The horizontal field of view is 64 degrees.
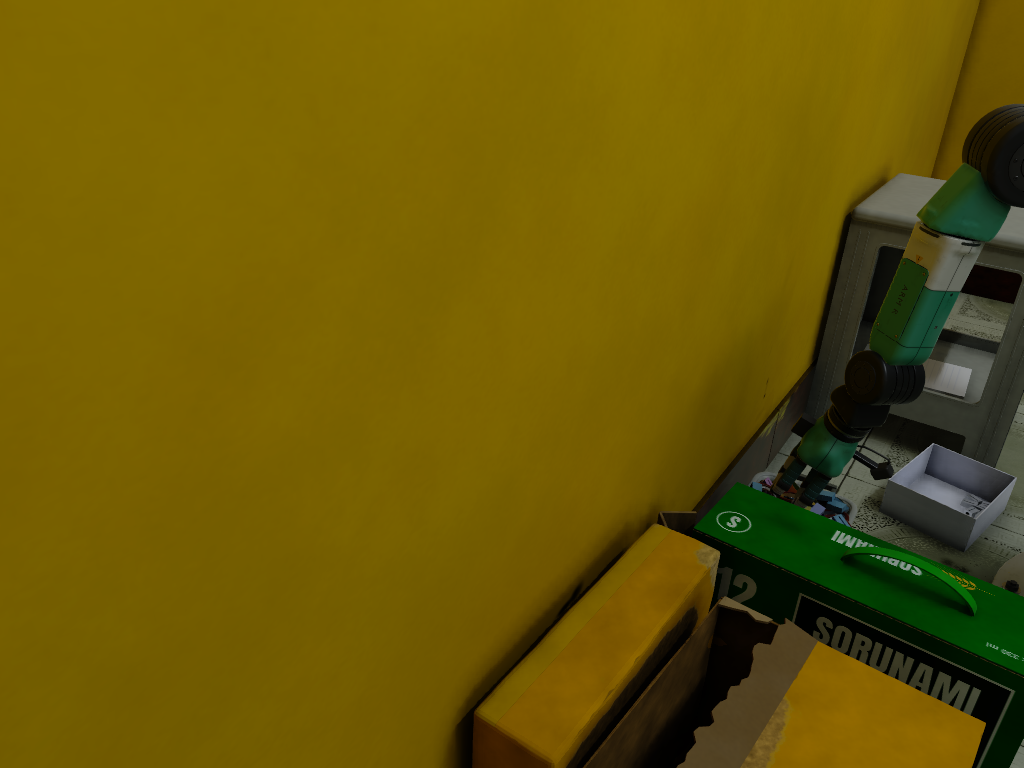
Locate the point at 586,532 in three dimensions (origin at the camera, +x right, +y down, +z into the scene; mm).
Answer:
(81, 161, 898)

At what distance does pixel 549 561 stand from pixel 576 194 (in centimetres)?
37.5

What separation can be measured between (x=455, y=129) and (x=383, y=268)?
9.8 centimetres

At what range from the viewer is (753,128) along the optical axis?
96.8 cm

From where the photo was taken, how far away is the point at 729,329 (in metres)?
1.13

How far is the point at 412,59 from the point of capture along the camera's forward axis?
0.45 metres

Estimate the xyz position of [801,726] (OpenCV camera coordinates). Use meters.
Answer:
(0.268, 0.316, 0.764)

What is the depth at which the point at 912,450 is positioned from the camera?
5.517 ft

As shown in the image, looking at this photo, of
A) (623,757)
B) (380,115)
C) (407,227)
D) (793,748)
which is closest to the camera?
(380,115)

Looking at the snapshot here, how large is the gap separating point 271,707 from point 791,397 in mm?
1293

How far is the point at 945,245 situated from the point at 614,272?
454 mm

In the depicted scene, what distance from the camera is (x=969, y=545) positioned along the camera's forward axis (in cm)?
140.6

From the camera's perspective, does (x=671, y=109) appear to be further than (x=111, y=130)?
Yes

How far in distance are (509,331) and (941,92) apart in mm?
1992

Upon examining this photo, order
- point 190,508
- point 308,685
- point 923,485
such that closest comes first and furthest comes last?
point 190,508, point 308,685, point 923,485

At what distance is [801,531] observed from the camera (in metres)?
1.01

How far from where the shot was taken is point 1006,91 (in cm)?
226.1

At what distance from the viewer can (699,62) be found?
2.562 feet

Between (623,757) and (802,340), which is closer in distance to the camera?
(623,757)

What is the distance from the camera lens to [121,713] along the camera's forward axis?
0.42 m

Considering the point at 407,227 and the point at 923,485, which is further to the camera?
the point at 923,485

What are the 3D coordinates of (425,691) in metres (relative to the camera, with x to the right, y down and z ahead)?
(-0.072, 0.256, 0.689)

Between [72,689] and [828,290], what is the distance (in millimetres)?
1540
